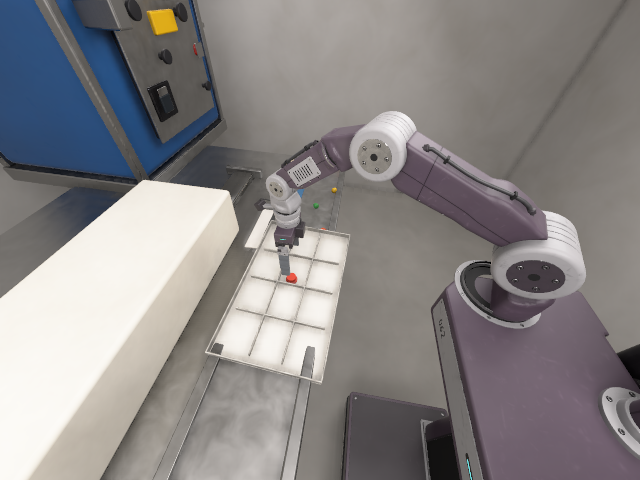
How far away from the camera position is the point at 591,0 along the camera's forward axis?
4.913ft

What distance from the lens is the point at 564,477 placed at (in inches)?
11.15

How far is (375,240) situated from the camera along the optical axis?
7.023ft

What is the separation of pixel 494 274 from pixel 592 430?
8.54 inches

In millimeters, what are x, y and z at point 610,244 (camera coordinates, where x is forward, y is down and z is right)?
(1375, 25, 1628)

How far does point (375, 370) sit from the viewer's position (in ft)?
4.634

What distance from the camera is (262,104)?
7.298ft

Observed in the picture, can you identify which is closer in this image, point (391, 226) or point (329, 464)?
point (329, 464)

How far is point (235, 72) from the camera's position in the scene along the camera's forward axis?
207.5 centimetres

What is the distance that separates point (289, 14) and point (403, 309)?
224.0 cm

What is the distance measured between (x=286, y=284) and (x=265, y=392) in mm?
285

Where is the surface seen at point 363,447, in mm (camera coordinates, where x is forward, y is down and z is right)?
(987, 834, 175)

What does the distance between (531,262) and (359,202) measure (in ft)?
7.254

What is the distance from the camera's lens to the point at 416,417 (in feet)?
3.490

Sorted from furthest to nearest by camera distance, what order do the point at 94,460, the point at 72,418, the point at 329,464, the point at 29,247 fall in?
1. the point at 329,464
2. the point at 29,247
3. the point at 94,460
4. the point at 72,418

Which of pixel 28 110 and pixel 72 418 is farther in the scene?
pixel 28 110

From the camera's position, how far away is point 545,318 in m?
0.423

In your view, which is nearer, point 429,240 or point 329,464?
point 329,464

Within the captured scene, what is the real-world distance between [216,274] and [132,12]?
35.34 inches

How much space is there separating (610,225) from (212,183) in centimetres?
217.3

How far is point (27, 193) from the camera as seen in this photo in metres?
1.450

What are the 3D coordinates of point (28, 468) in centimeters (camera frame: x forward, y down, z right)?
(33.1, 30.8, -39.3)

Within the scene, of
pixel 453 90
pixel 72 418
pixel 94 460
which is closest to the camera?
pixel 72 418
